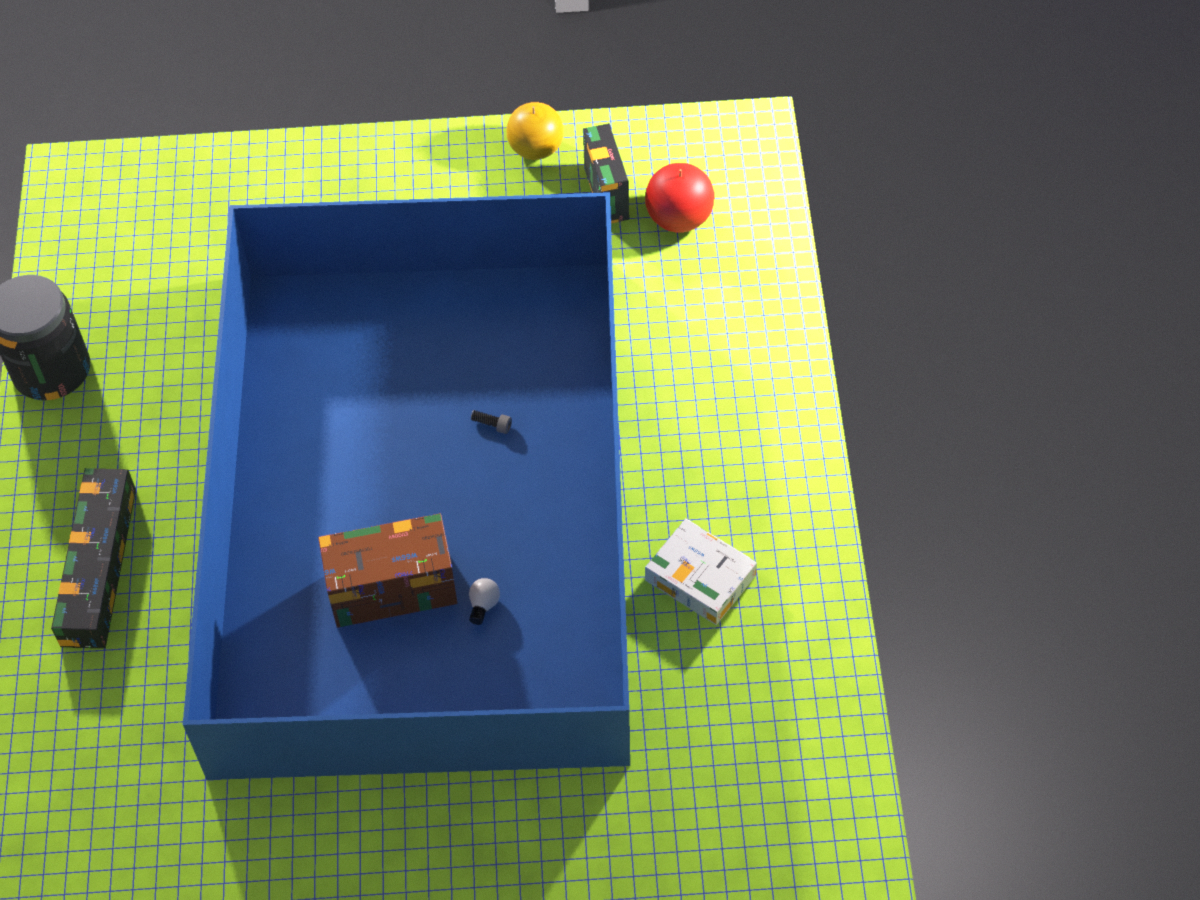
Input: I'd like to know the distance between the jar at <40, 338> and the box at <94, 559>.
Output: Approx. 0.24 metres
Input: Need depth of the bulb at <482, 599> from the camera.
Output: Approx. 2.04 metres
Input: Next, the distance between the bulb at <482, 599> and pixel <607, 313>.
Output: Approx. 0.38 metres
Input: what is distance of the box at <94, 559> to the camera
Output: Approx. 2.06 metres
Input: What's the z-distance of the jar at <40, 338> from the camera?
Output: Approx. 2.13 metres
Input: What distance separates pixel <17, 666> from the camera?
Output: Approx. 2.04 metres
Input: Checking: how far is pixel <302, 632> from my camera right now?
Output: Approx. 2.05 metres
